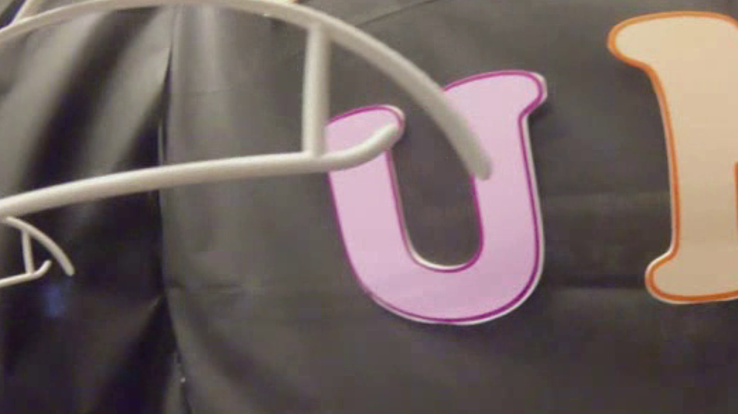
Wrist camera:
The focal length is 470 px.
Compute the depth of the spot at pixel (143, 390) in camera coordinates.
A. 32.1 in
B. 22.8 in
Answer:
B
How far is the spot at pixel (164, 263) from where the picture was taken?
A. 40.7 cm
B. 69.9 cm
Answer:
B
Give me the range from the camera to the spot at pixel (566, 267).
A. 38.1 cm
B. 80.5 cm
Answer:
A
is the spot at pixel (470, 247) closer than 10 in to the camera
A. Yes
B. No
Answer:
B
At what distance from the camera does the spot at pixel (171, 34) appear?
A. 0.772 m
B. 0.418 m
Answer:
A
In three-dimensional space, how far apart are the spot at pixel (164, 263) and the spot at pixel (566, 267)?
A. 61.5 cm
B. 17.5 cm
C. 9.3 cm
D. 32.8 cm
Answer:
A
